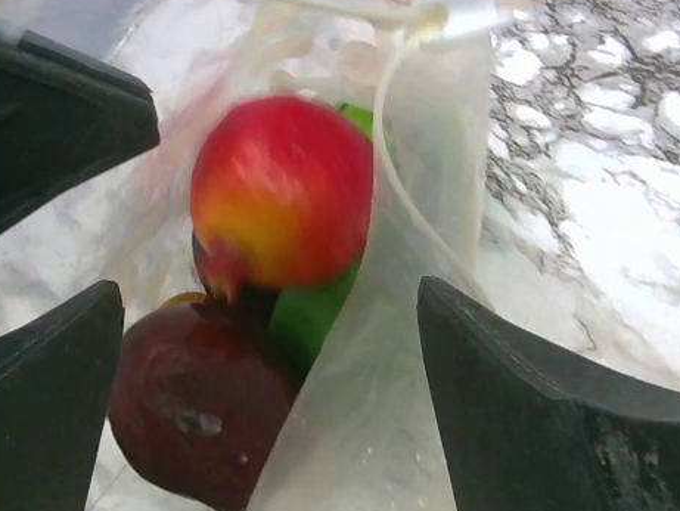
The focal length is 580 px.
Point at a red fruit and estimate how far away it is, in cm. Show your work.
Location: (204, 392)
Endpoints: (156, 485), (233, 316)
Size in the image = √((233 − 156)² + (485 − 316)²) = 186 px
Actual size ≈ 6.7 cm
Distance = focal length × actual size / size in the image = 580 × 6.7 / 186 = 20.9 cm
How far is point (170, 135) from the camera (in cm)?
41.8
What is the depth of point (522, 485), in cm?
8.2
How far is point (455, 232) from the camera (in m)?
0.300
